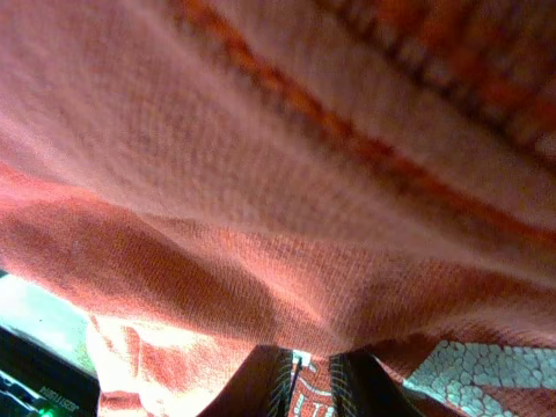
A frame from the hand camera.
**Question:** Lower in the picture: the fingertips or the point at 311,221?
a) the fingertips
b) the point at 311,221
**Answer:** a)

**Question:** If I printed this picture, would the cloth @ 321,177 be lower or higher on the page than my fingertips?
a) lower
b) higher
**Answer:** b)

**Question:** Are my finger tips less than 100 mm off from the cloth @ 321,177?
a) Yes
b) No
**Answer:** a)

